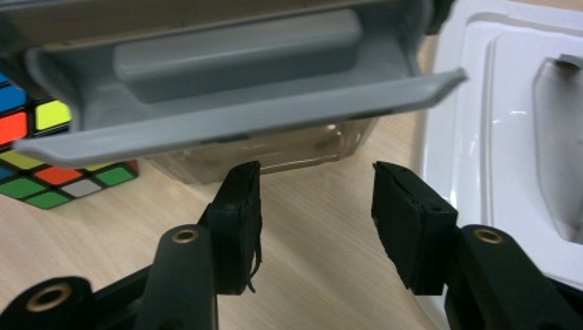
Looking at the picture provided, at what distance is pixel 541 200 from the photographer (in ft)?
0.532

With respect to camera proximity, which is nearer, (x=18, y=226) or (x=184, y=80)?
(x=184, y=80)

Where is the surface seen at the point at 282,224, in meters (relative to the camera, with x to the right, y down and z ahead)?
(-0.005, 0.033, 0.162)

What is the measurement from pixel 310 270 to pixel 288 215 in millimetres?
31

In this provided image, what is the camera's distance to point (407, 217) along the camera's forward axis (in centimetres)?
7.7

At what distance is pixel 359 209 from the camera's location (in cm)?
16.4

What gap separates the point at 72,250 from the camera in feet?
0.526

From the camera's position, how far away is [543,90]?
0.195 meters

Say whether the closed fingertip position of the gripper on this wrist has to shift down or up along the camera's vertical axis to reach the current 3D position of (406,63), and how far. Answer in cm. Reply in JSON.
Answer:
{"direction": "up", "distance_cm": 3.4}

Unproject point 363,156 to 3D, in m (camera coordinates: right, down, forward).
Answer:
(0.043, -0.005, 0.179)

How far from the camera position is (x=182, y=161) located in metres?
0.165

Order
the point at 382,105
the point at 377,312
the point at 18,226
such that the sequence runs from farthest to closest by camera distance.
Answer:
1. the point at 18,226
2. the point at 377,312
3. the point at 382,105

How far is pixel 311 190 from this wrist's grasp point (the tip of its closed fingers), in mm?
59

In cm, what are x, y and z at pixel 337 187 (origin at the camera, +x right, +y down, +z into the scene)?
(2.7, 1.3, 17.1)

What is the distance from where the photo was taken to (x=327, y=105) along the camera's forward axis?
61 millimetres

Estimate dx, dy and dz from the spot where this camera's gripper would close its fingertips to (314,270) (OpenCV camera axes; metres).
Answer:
(0.003, 0.047, 0.038)

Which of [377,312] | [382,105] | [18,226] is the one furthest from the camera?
[18,226]

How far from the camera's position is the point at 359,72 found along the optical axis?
0.260 ft

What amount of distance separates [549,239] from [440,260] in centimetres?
12.6

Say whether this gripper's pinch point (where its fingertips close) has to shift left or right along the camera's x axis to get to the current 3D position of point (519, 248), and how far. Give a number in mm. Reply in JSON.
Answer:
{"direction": "right", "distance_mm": 40}

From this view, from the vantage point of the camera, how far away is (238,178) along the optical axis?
0.299 ft

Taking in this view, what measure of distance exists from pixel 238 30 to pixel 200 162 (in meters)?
0.109

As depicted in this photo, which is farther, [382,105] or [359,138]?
[359,138]

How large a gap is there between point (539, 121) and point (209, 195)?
20.7cm

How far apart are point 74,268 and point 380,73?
0.579 feet

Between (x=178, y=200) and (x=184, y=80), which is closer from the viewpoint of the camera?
(x=184, y=80)

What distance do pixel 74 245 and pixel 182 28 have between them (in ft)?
0.494
